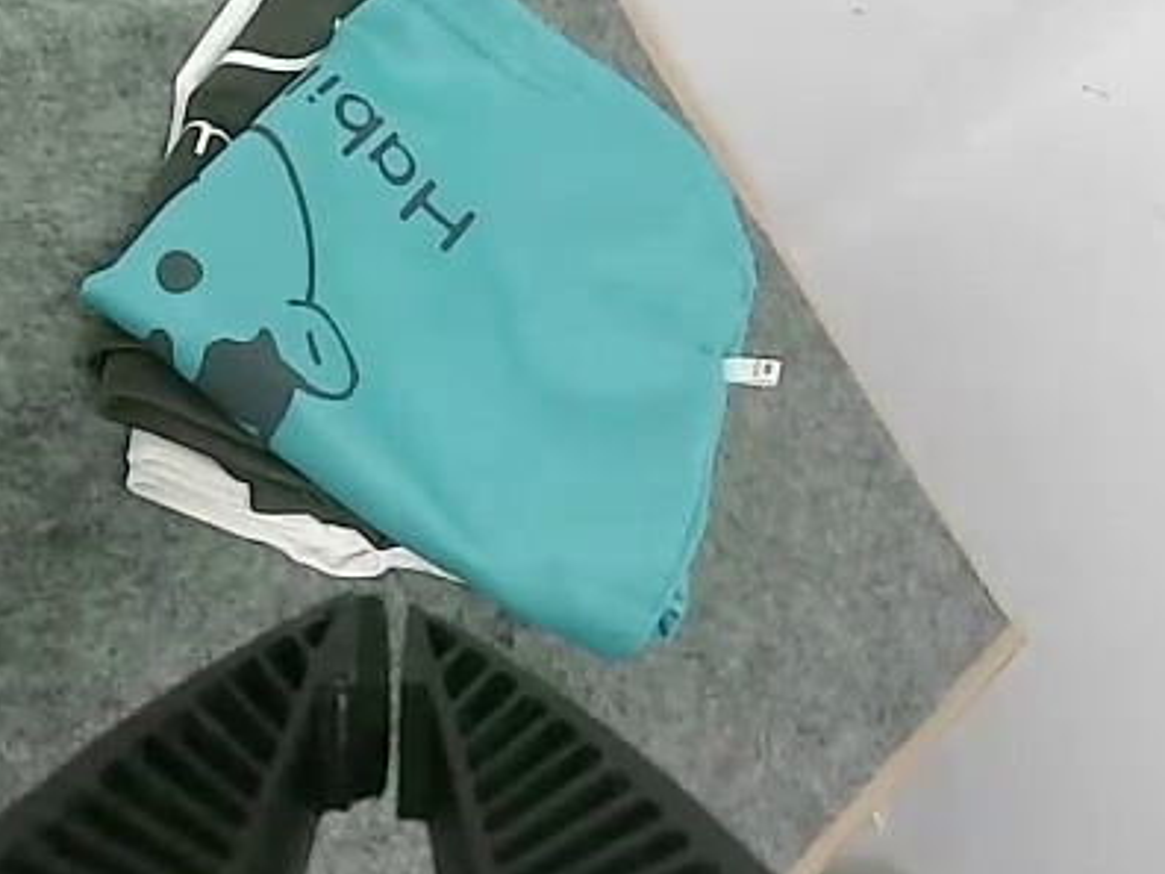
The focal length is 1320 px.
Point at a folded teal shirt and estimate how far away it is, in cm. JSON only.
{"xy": [463, 301], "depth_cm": 32.0}
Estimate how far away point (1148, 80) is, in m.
0.43
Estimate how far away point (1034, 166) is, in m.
0.46
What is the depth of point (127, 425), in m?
0.30
